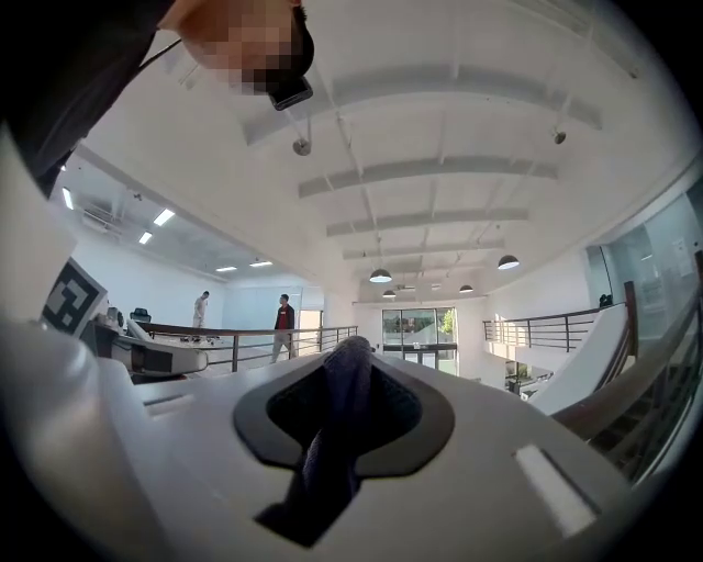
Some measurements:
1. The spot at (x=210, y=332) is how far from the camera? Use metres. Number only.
1.51
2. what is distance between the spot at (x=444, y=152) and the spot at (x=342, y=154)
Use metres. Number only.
1.69
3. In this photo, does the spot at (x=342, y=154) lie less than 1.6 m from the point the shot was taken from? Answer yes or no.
No.
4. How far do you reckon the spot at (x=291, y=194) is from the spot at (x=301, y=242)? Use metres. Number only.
0.98
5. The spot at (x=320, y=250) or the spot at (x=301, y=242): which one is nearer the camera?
spot at (x=301, y=242)
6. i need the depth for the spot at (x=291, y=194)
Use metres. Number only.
2.99
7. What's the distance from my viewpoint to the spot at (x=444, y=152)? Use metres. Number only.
2.14
